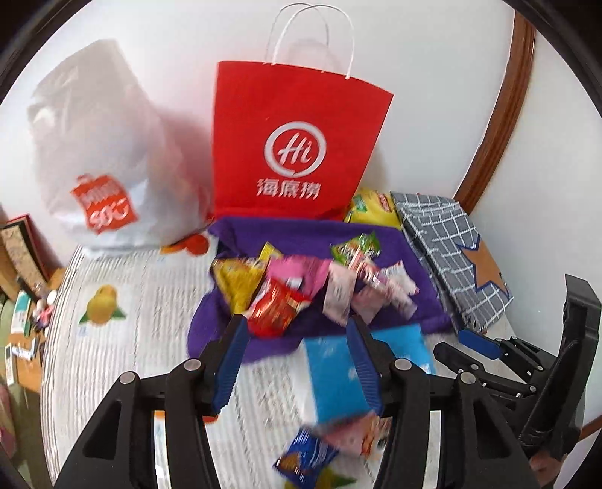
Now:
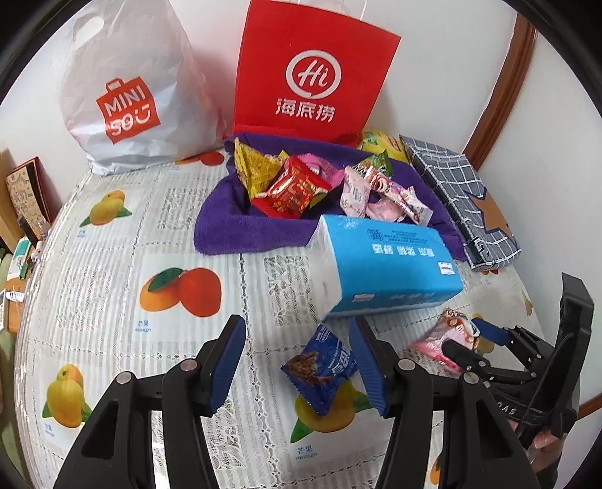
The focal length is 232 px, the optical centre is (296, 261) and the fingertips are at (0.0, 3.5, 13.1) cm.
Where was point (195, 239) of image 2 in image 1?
[188, 353]
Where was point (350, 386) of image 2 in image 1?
[329, 472]
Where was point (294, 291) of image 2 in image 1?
[280, 399]
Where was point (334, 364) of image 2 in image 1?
[313, 460]
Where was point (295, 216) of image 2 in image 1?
[279, 335]
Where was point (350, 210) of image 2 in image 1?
[333, 311]
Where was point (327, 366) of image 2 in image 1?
[307, 463]
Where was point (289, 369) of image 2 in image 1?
[278, 466]
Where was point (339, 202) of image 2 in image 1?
[322, 307]
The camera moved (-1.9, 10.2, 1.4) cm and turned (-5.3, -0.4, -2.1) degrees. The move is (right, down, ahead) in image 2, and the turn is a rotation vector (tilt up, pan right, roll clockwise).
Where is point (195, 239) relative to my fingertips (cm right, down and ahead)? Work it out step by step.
Match in image 1: (188, 353)
Lens distortion: too large to triangulate
Estimated depth ≈ 22.0 cm
Right of the camera ≈ -10.3 cm
Down from the camera ≈ -2.2 cm
Offset = (right, down, depth) - fingertips = (-10.3, -2.2, 22.0) - (0.0, 3.5, 13.1) = (-10.3, -5.7, 8.9) cm
Is that point where the fingertips would close? no
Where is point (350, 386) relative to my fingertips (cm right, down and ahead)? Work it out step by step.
Match in image 1: (329, 472)
Lens distortion: too large to triangulate
Estimated depth ≈ 17.7 cm
Right of the camera ≈ 4.7 cm
Down from the camera ≈ 11.0 cm
Offset = (right, down, depth) - fingertips = (4.7, 11.0, 17.7) - (0.0, 3.5, 13.1) = (4.7, 7.5, 4.6) cm
Is that point where the fingertips would close? no
